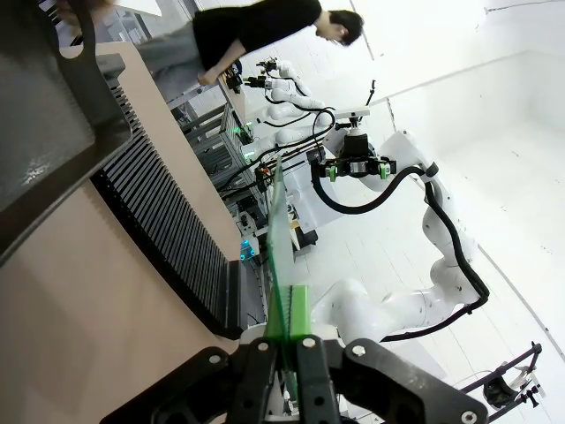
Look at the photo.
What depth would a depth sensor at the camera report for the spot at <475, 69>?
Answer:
12.7 ft.
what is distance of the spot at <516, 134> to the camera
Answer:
13.8 ft.
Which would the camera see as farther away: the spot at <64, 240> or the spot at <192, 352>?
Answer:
The spot at <192, 352>.
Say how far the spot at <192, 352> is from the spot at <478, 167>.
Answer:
15.9 ft.
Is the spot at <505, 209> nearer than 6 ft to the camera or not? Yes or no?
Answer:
No.
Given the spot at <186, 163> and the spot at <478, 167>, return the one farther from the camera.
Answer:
The spot at <478, 167>.
